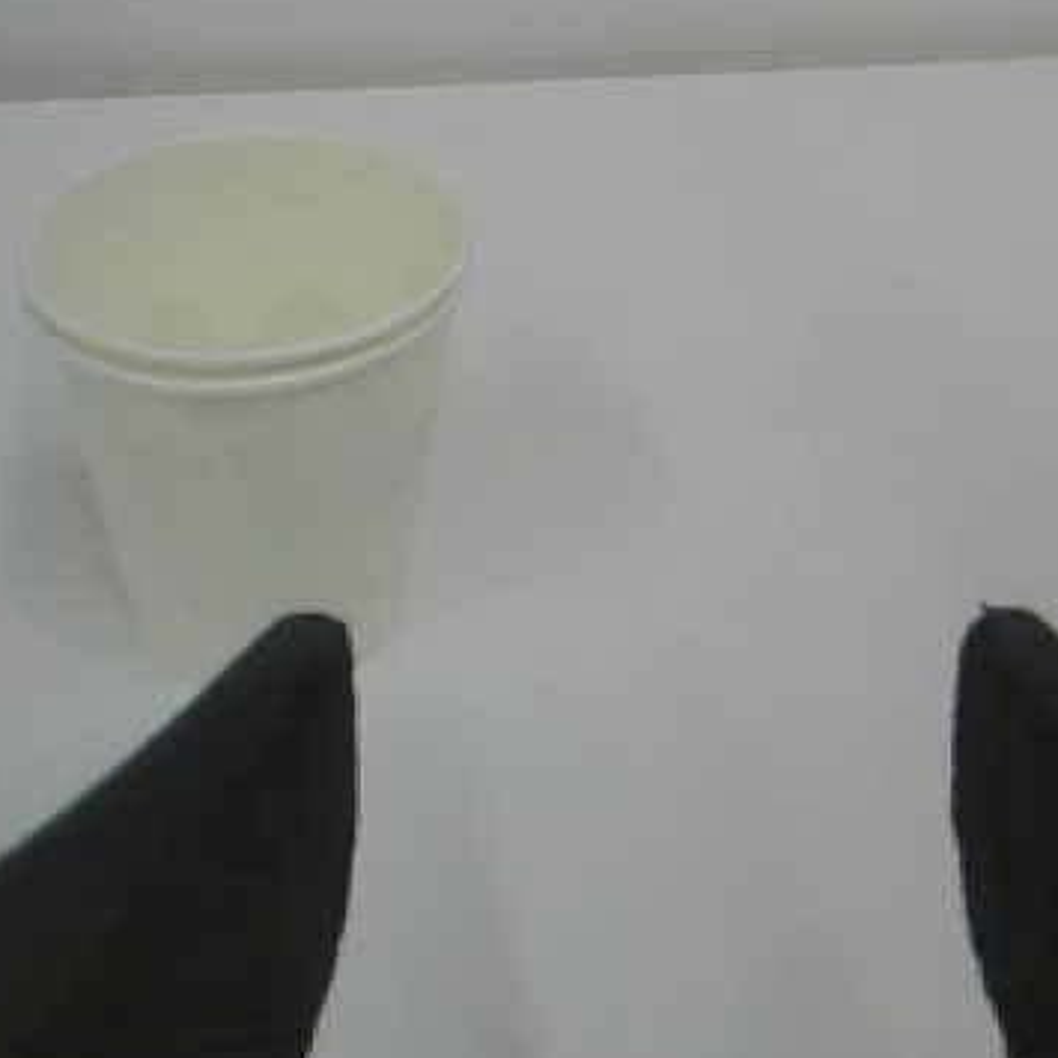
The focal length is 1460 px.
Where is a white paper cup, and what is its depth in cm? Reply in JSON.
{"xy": [242, 293], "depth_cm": 27.0}
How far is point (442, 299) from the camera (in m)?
0.24
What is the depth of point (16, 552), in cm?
29.5
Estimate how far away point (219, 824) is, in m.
0.09
